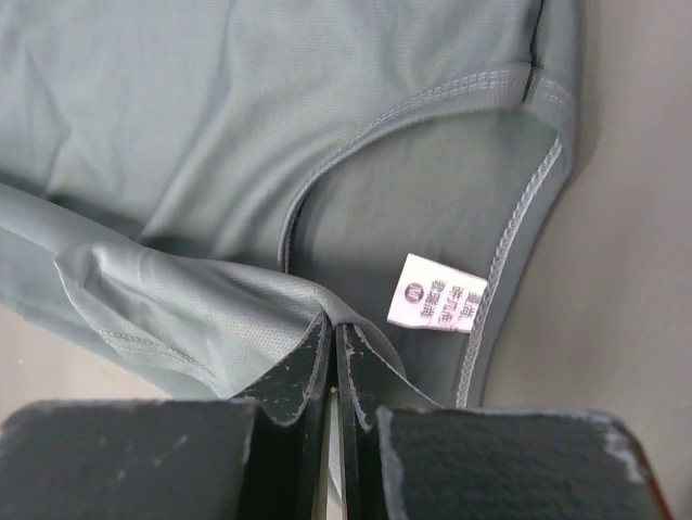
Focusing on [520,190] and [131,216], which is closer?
[520,190]

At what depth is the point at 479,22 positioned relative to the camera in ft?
0.471

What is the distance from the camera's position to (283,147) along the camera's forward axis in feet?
0.641

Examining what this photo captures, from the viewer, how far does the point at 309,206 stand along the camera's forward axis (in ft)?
0.630

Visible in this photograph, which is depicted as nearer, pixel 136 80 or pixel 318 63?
pixel 318 63

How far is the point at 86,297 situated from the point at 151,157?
8.2cm

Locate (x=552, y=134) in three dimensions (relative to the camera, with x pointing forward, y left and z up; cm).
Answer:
(14.0, -6.9, 4.2)

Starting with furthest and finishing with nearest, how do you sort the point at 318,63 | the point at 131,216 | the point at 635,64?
1. the point at 131,216
2. the point at 318,63
3. the point at 635,64

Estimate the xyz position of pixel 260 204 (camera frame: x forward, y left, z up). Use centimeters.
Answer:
(20.3, 4.0, 2.6)

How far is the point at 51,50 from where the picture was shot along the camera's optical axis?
0.840ft

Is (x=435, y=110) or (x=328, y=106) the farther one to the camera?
(x=328, y=106)

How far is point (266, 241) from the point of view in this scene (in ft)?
0.672

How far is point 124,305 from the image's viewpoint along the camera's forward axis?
0.216 meters

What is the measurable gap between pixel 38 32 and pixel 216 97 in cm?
14.2

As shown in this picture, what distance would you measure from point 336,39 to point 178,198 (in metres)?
0.112

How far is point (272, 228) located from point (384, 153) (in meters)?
0.065

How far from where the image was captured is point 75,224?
0.782ft

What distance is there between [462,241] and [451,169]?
2.8 centimetres

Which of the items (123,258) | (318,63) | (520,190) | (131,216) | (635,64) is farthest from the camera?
(131,216)

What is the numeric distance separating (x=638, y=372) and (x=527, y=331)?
3.5cm

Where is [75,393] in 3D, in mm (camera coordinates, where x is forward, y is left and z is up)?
(307, 198, -98)

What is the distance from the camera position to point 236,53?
20.2cm

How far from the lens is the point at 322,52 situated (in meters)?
0.181
